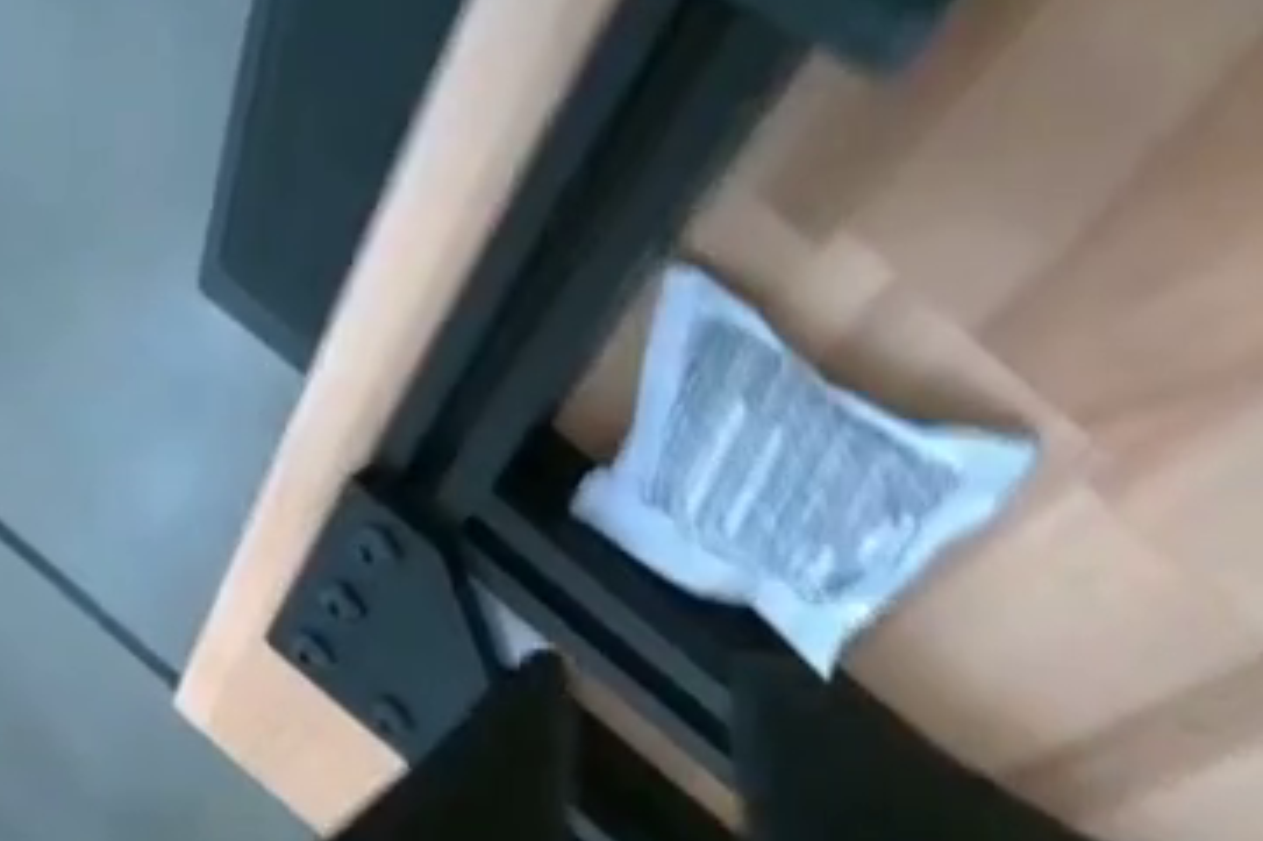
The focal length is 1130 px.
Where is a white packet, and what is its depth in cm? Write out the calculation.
Location: (804, 490)
Opposite edges: (637, 408), (935, 560)
Apparent size = √((935 - 637)² + (560 - 408)²) = 335 px
Physical size ≈ 4.8 cm
Depth = focal length · physical size / apparent size = 1130 · 4.8 / 335 = 16.2 cm
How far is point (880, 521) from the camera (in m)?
0.158
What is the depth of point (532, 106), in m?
0.151
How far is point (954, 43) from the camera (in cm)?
12.4
